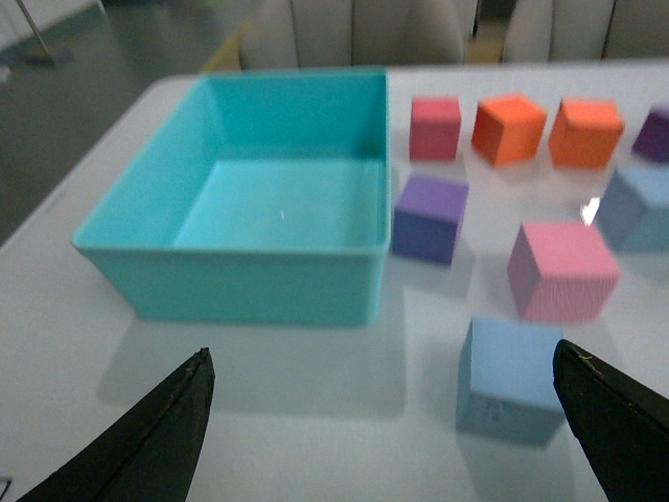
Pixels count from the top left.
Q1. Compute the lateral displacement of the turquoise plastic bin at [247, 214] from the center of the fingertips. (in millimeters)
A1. Left 108 millimeters

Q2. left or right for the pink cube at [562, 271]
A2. Right

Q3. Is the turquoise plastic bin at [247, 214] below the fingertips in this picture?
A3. No

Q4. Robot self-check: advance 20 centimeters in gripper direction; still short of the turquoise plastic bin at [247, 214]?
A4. Yes

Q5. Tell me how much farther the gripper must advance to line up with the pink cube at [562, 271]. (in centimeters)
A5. Approx. 18.7 centimeters

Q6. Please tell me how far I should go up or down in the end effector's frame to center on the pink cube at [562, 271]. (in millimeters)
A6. Down 96 millimeters

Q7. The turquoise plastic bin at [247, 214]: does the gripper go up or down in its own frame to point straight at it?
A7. Down

